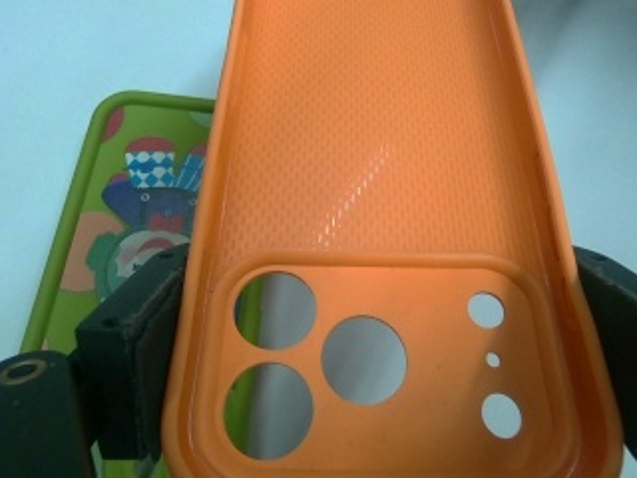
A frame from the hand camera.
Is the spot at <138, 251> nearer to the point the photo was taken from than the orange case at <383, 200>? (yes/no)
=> No
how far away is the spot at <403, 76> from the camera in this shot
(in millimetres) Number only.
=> 104
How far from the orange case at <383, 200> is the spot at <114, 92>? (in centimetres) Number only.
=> 16.1
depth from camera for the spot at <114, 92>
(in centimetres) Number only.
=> 19.6
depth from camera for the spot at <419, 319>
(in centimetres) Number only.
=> 7.9
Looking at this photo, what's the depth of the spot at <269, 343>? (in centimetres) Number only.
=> 16.3
